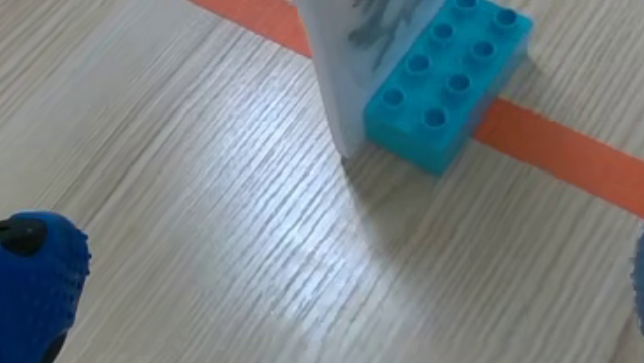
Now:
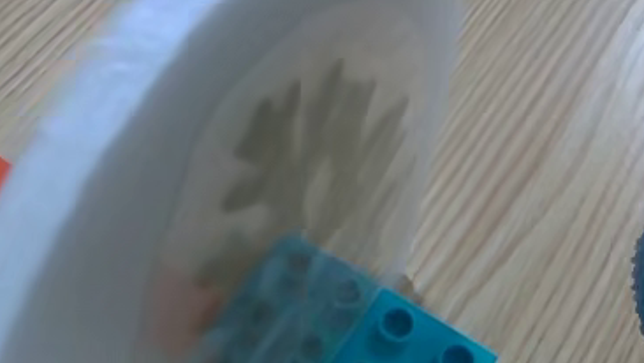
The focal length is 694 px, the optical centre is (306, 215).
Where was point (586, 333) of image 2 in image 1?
[598, 26]
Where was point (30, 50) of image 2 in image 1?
out of view
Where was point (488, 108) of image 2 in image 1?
out of view
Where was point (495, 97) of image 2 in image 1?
out of view
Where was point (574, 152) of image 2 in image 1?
out of view
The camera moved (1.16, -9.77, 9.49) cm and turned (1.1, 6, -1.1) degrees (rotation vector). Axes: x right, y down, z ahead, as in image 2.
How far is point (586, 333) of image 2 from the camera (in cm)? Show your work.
In image 1: (598, 26)
Lens distortion: small
Without the rotation = (598, 26) rotated by (-1.1, -6, 1.1) degrees = (518, 52)
Disparity in y = 52 − 333 = -281 px
Pixels from centre = 52 − 215 = -163 px
Depth = (focal length × move down − pixels from centre × move ahead) ÷ disparity = (694 × (-9.77) − (-163) × 9.49) ÷ (-281) = (-6780.38 − (-1546.87)) ÷ (-281) = -5233.51 ÷ (-281) = 18.6 cm
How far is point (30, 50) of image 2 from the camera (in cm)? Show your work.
In image 1: out of view, so can't triangulate
Depth by eye ≈ 24.4 cm
